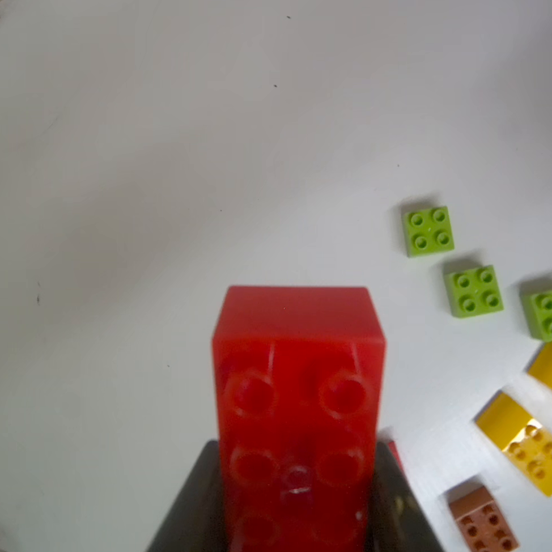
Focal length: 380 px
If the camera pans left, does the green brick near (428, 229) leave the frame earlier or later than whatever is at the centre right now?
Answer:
earlier
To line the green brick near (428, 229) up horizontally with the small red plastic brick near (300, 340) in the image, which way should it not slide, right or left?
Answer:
right
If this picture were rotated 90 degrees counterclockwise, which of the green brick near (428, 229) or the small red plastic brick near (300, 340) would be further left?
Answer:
the green brick
